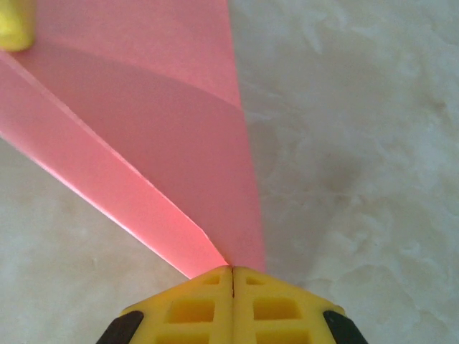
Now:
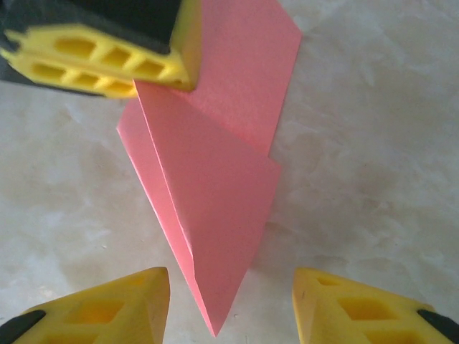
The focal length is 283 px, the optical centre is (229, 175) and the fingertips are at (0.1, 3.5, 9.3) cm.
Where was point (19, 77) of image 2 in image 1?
out of view
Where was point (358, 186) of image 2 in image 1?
[326, 183]
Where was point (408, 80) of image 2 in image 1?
[355, 44]
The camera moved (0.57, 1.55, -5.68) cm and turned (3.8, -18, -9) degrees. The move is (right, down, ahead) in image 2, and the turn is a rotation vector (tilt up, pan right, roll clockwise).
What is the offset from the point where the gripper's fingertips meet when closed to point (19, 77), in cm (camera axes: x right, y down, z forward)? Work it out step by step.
Same point in image 1: out of view, so can't triangulate
Estimated depth ≈ 8.8 cm
Right of the camera = (x − centre x) × depth ÷ focal length = (19 − 229) × 8.8 ÷ 283 = -6.5 cm
Down from the camera = (y − centre y) × depth ÷ focal length = (77 − 175) × 8.8 ÷ 283 = -3.0 cm
Offset = (right, down, depth) − fingertips = (-6.5, -3.0, 8.8) − (0.1, 3.5, 9.3) = (-6.6, -6.5, -0.5) cm
Between the fingers? no
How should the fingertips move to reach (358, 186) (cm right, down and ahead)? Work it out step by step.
Same point in image 1: (326, 183)
Lens distortion: small
Corrected for the turn = (326, 183) rotated by (-3.8, 18, 9) degrees = (438, 231)
Shift in x = 438 − 358 = 80 px
Pixels from centre = 438 − 229 = 209 px
Depth = (focal length × move right − pixels from centre × move ahead) ÷ shift = (283 × 0.57 − 209 × (-5.68)) ÷ 80 = (161.31 − (-1187.12)) ÷ 80 = 1348.43 ÷ 80 = 16.9 cm
Right of the camera = (x − centre x) × depth ÷ focal length = (358 − 229) × 16.9 ÷ 283 = 7.7 cm
Down from the camera = (y − centre y) × depth ÷ focal length = (186 − 175) × 16.9 ÷ 283 = 0.7 cm
Offset = (right, down, depth) − fingertips = (7.7, 0.7, 16.9) − (0.1, 3.5, 9.3) = (7.6, -2.8, 7.6) cm
Between the fingers? no
